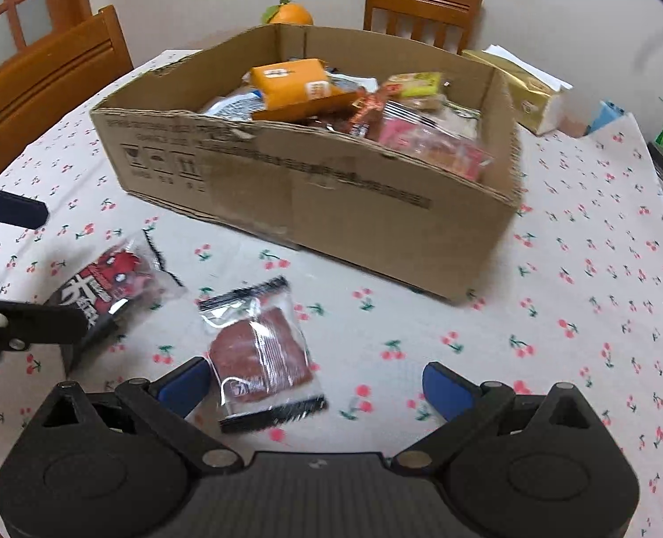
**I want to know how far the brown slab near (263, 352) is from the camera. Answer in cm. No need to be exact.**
15 cm from the camera.

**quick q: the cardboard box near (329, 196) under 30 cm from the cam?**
yes

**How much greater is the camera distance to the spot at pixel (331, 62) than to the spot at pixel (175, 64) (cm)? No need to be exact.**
Close to 11 cm.

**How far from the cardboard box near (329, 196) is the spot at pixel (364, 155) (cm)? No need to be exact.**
approx 3 cm

